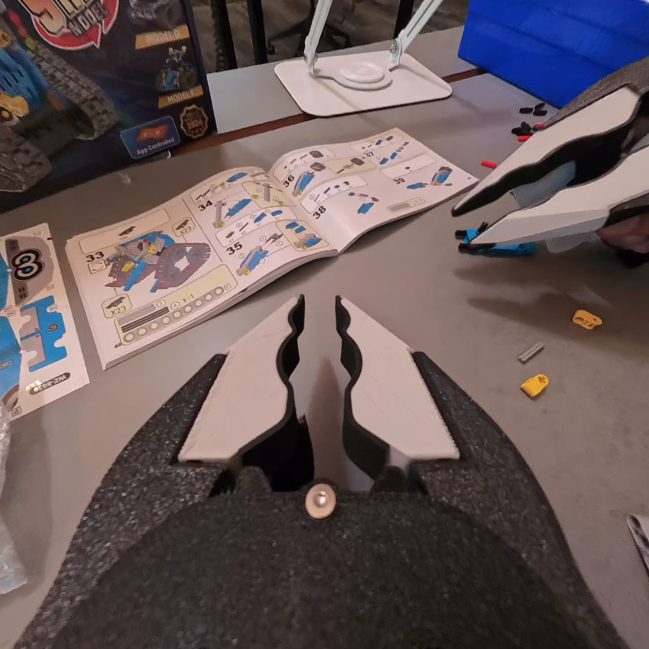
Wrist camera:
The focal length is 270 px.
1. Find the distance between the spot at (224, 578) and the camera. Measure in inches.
Approximately 1.7 inches.
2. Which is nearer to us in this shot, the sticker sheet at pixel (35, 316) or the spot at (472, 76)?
The closer one is the sticker sheet at pixel (35, 316).
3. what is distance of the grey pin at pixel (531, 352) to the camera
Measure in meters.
Looks like 0.189 meters.
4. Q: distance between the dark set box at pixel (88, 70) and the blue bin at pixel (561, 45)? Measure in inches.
About 20.6 inches, straight-line.
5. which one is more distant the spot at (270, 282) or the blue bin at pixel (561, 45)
The blue bin at pixel (561, 45) is more distant.
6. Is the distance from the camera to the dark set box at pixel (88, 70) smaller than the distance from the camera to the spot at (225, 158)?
Yes
